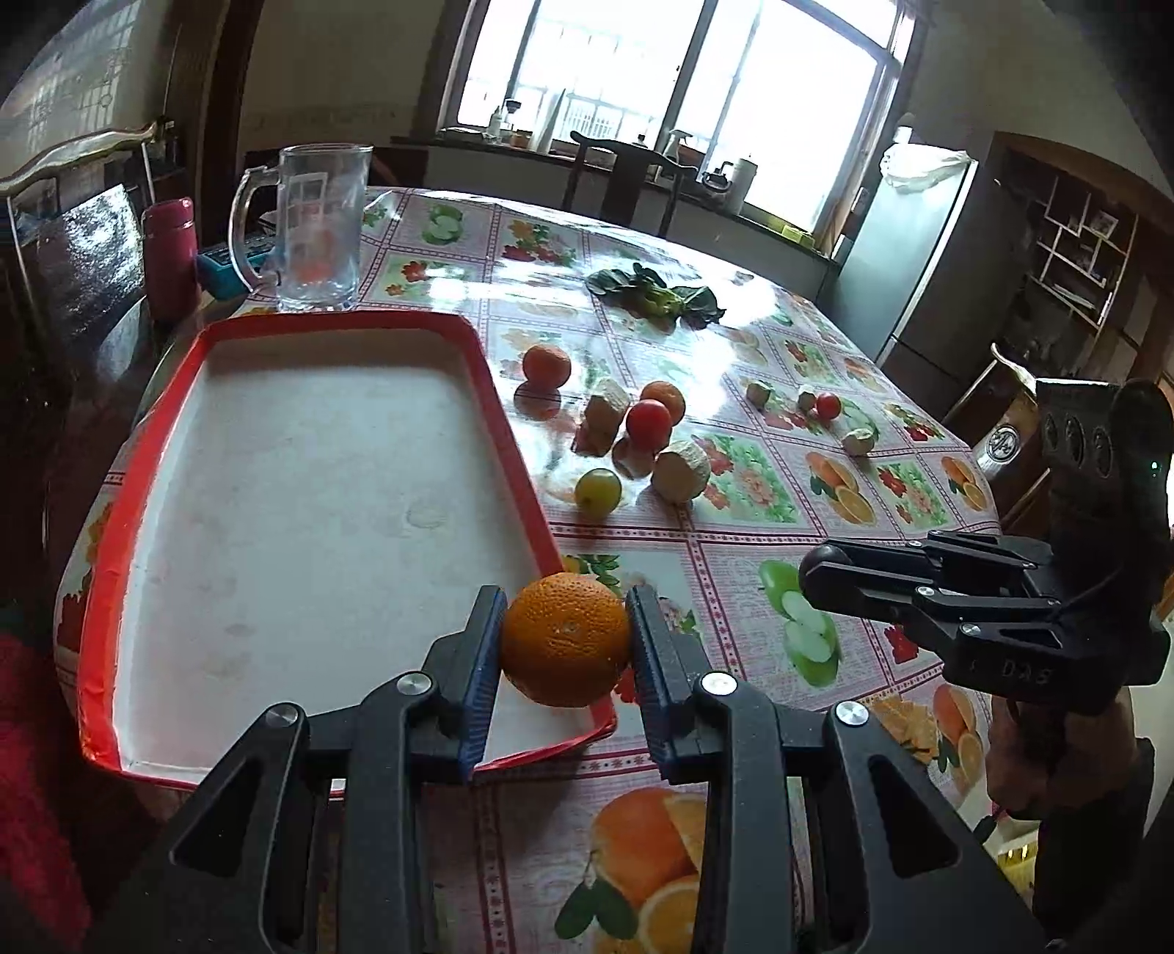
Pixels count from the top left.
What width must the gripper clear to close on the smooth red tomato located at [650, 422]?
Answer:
32 mm
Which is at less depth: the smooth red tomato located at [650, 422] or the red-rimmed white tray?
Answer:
The red-rimmed white tray
